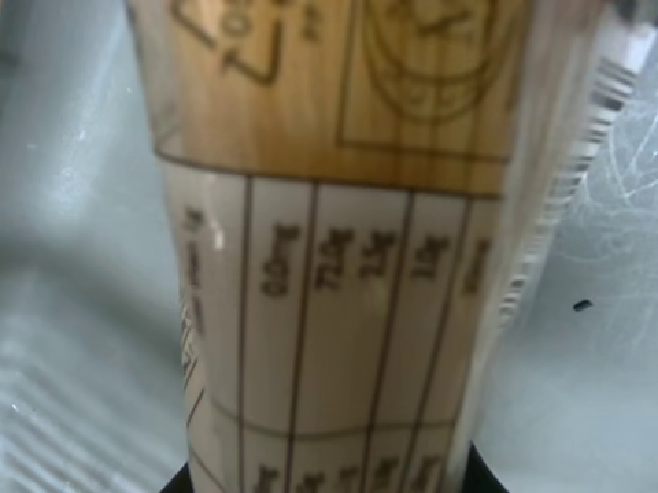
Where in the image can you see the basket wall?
(8,274)

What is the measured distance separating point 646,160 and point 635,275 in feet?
0.10

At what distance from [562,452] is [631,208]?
0.08m

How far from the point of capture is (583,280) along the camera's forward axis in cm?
11.5

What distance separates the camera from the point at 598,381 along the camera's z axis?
0.12 meters

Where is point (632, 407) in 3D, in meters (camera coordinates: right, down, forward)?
(0.085, 0.045, 0.124)

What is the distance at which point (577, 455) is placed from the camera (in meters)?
0.13

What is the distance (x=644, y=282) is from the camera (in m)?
0.11

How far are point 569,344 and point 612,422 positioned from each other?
0.093 feet

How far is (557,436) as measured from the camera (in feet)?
0.43

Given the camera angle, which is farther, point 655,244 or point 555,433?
point 555,433

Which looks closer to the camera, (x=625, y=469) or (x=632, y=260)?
(x=632, y=260)

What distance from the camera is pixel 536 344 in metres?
0.12

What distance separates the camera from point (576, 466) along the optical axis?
13.5 centimetres

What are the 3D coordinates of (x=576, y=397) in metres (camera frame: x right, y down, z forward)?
(0.071, 0.043, 0.127)

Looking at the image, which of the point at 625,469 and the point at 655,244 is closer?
the point at 655,244

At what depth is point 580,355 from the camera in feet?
0.40

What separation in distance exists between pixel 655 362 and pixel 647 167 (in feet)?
0.17

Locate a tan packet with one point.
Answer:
(337, 260)
